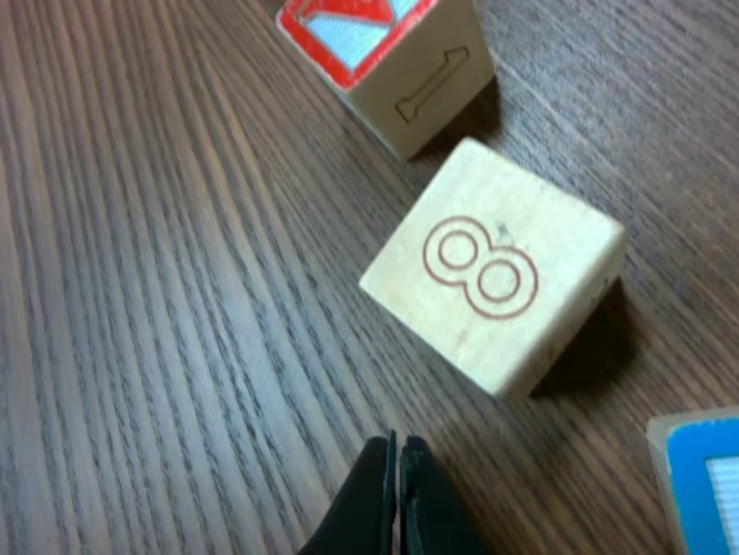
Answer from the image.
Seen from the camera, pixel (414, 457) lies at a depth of 8.0 centimetres.
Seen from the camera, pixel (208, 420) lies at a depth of 12.7 centimetres.
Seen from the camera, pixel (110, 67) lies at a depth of 17.9 centimetres.
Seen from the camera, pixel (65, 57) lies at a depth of 19.3 centimetres.
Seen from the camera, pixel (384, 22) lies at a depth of 9.2 centimetres.
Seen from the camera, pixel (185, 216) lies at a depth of 14.6 centimetres.
